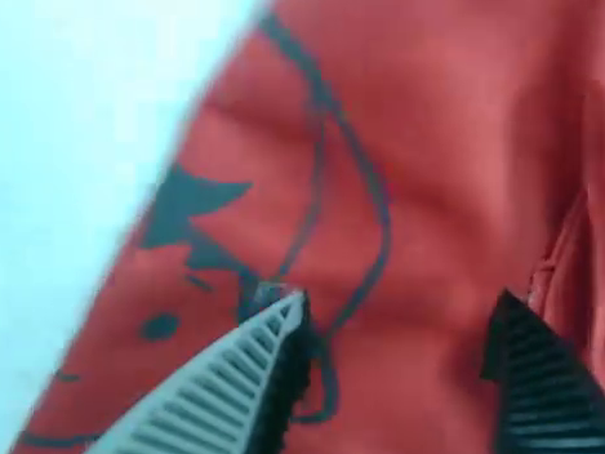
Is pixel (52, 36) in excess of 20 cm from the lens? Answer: no
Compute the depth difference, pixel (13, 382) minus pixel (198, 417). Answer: About 8.4 cm further away.
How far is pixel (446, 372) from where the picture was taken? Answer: That's 14.0 cm.
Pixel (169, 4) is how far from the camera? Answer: Its depth is about 13.5 cm.
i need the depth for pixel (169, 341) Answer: I'd estimate 14.7 cm.
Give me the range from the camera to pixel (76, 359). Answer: Approximately 15.7 cm.
